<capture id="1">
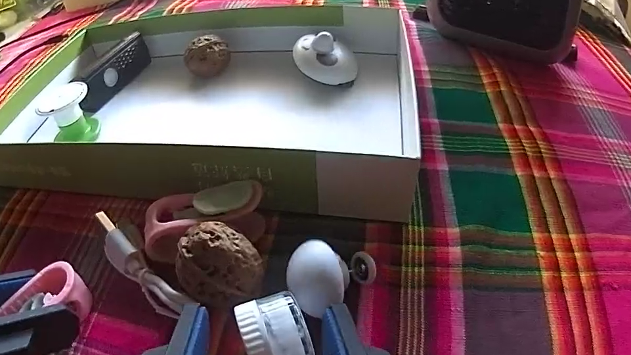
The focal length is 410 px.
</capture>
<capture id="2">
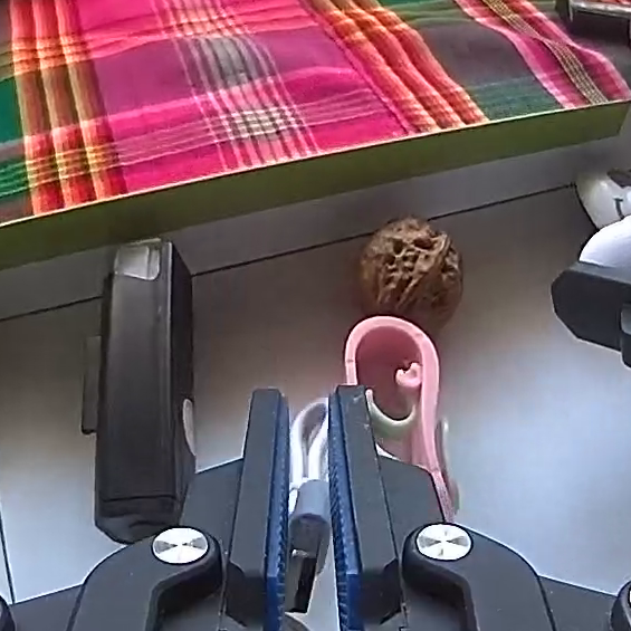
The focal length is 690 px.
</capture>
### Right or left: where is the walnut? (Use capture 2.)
Right

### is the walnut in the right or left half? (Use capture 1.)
Left

